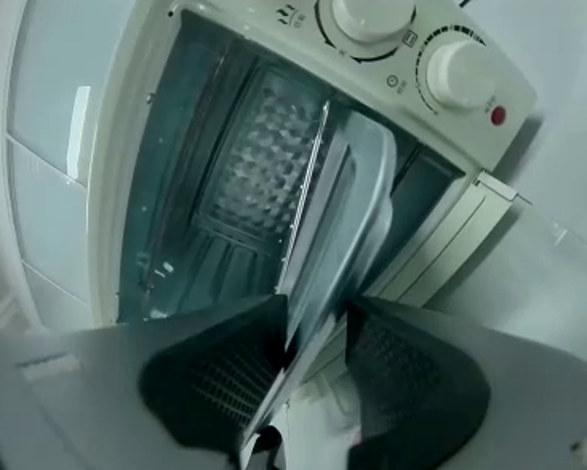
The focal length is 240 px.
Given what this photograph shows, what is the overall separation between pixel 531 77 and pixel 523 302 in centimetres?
18.1

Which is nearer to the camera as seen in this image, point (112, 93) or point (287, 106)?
point (112, 93)

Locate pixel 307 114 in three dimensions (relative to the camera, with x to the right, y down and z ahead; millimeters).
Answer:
(19, -178, 327)

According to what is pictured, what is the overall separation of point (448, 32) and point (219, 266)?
401mm

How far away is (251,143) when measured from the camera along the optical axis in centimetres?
35.8

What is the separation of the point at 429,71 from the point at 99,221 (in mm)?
239

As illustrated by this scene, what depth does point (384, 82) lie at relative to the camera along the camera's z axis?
0.100 m

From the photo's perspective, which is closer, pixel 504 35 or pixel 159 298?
pixel 504 35

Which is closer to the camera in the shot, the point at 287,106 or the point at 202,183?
the point at 287,106

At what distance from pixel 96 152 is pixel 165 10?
0.315 ft

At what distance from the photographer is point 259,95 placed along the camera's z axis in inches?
12.08

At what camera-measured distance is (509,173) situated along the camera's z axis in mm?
134

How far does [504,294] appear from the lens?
0.122 metres

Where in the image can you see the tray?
(344, 231)

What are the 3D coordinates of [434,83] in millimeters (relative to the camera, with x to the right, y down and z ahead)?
(71, -74, 94)

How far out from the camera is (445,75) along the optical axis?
0.084 meters

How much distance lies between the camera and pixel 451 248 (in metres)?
0.145

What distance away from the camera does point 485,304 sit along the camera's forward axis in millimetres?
133
